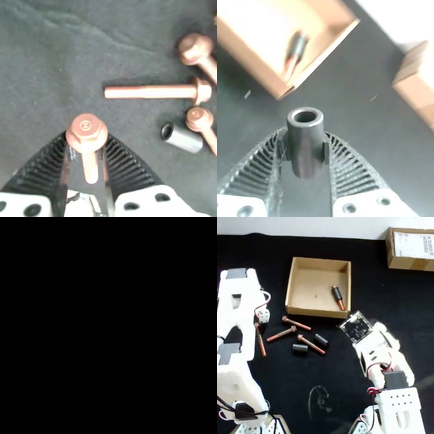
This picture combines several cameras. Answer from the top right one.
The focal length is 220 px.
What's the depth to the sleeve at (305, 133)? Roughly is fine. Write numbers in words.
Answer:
four inches
